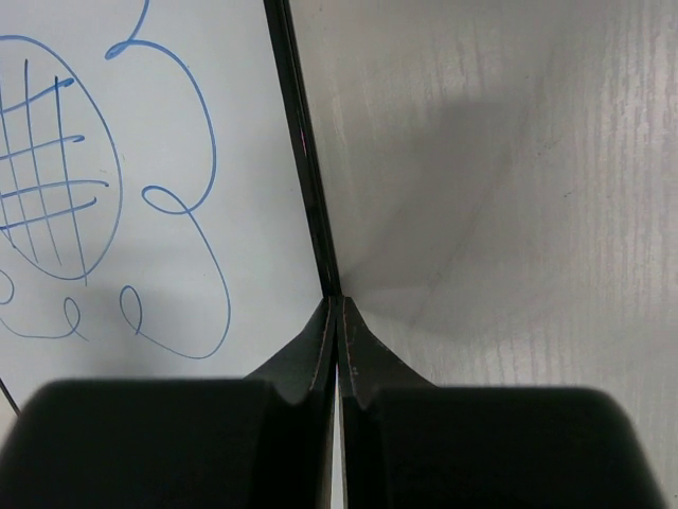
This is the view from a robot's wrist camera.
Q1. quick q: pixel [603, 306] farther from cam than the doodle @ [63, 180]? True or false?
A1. False.

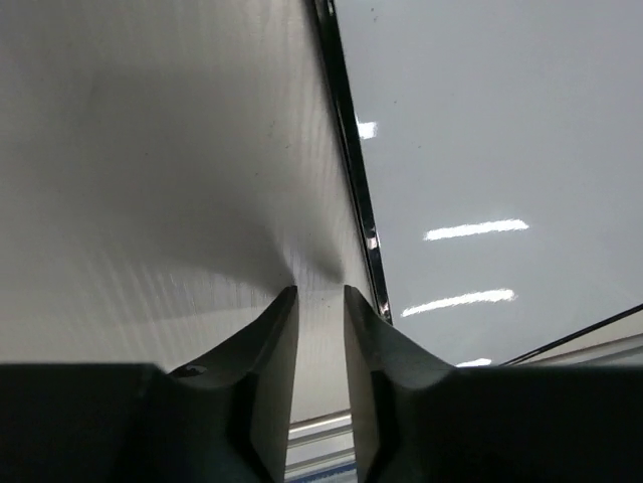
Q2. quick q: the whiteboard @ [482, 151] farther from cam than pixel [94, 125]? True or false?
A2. True.

